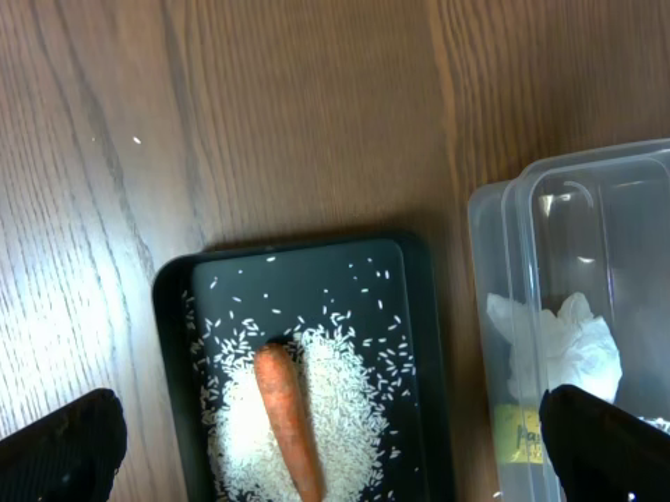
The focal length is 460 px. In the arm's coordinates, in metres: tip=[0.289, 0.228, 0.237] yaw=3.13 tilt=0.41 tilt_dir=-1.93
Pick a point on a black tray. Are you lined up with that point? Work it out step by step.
Black tray: at (306, 269)
Where the gripper would land: (280, 272)
Offset right in the image ≈ 0.019 m
Offset up in the image ≈ 0.001 m
Image right, in the arm's axes = (cos(yaw), sin(yaw)) = (cos(3.13), sin(3.13)) = (-1.000, 0.012)
Image up, in the arm's axes = (-sin(yaw), cos(yaw)) = (-0.012, -1.000)
Move = offset right * image right + offset up * image up = 0.019 * (-1.000, 0.012) + 0.001 * (-0.012, -1.000) = (-0.019, -0.001) m
Goal = tip + move = (0.289, 0.228) + (-0.019, -0.001) = (0.270, 0.227) m
Distance to move = sqrt((-0.019)^2 + (-0.001)^2) = 0.019 m
Lined up (within 0.02 m)? 0.019 < 0.02, so yes
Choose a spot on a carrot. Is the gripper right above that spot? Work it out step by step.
Carrot: at (275, 374)
Where the gripper would land: (280, 272)
Offset right in the image ≈ -0.004 m
Offset up in the image ≈ -0.070 m
Image right, in the arm's axes = (cos(yaw), sin(yaw)) = (cos(3.13), sin(3.13)) = (-1.000, 0.012)
Image up, in the arm's axes = (-sin(yaw), cos(yaw)) = (-0.012, -1.000)
Move = offset right * image right + offset up * image up = -0.004 * (-1.000, 0.012) + (-0.070) * (-0.012, -1.000) = (0.005, 0.070) m
Goal = tip + move = (0.289, 0.228) + (0.005, 0.070) = (0.294, 0.298) m
Distance to move = sqrt(0.005^2 + 0.070^2) = 0.070 m
Lined up (within 0.02 m)? 0.070 >= 0.02, so no
